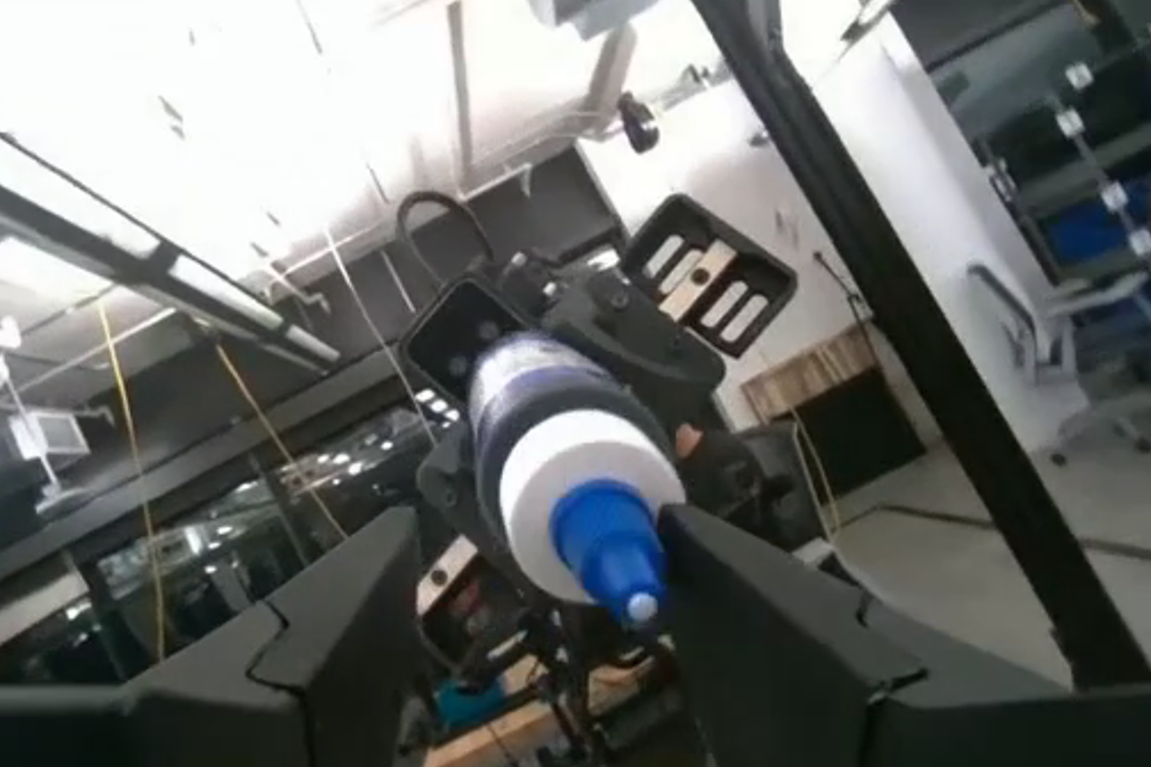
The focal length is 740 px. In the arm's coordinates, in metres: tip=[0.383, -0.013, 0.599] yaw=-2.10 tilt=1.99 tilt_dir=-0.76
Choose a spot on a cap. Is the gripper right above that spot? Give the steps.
Cap: at (613, 546)
Where the gripper would land: (548, 533)
Offset right in the image ≈ 0.006 m
Offset up in the image ≈ -0.014 m
Image right, in the arm's axes = (cos(yaw), sin(yaw)) = (cos(-2.10), sin(-2.10)) = (-0.505, -0.863)
Image up, in the arm's axes = (-sin(yaw), cos(yaw)) = (0.863, -0.505)
Move = offset right * image right + offset up * image up = 0.006 * (-0.505, -0.863) + (-0.014) * (0.863, -0.505) = (-0.015, 0.002) m
New position = tip + move = (0.383, -0.013) + (-0.015, 0.002) = (0.368, -0.011) m
Length of the move = sqrt((-0.015)^2 + 0.002^2) = 0.015 m
Lined up (within 0.02 m)? 0.015 < 0.02, so yes
